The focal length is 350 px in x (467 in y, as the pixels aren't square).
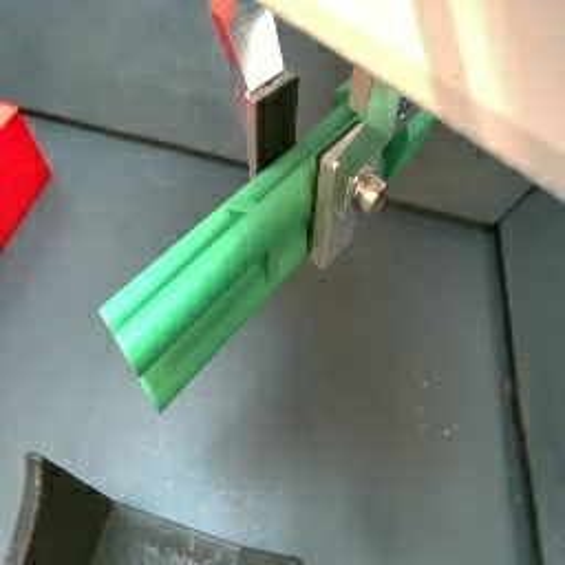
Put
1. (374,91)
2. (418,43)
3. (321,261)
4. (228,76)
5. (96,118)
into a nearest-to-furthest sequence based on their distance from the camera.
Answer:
(418,43) → (374,91) → (321,261) → (228,76) → (96,118)

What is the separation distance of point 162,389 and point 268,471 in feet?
0.341

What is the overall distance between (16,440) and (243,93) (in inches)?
7.76

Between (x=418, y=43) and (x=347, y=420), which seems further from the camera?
(x=347, y=420)

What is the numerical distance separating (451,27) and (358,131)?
0.210ft

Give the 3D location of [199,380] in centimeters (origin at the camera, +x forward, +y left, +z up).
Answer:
(21.8, 4.8, -4.5)

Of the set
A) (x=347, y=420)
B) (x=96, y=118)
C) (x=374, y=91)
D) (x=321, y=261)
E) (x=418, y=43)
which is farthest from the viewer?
(x=96, y=118)

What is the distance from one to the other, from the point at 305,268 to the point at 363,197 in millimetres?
135

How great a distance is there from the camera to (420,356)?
22.8cm

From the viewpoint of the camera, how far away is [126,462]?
0.196 m

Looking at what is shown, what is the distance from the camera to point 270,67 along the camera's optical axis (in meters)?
0.136

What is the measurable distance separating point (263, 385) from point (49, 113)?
11.23 inches

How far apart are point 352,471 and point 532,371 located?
120 mm

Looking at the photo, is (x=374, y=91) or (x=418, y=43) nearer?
(x=418, y=43)

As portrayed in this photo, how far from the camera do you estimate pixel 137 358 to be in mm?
96

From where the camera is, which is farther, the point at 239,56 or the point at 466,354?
the point at 466,354

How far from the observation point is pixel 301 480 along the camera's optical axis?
0.636 ft

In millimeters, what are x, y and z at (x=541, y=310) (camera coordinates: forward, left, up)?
(218, -170, -12)

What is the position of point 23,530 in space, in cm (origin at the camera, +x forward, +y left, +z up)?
(12.5, 9.2, -6.7)

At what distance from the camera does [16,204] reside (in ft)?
0.869

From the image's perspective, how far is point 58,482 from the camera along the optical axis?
0.442 ft

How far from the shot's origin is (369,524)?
185 millimetres

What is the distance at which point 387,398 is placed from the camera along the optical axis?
215 mm
